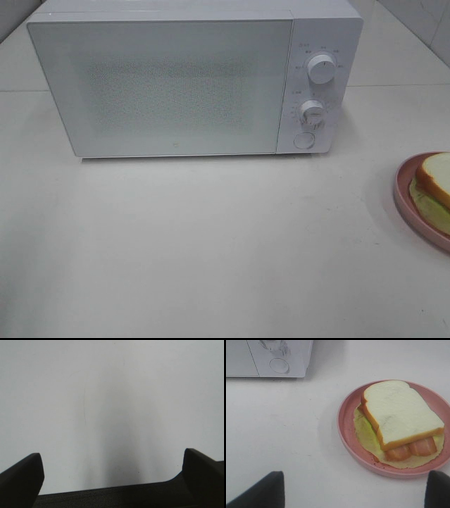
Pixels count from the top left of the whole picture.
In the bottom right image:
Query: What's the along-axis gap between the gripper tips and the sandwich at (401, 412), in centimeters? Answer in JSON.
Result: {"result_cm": 29.2}
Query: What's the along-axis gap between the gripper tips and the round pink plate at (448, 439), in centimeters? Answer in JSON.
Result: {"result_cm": 28.3}
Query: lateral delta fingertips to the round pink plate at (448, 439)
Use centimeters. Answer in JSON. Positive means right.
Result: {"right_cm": 16.2}
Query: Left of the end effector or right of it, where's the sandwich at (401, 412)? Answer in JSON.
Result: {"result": "right"}
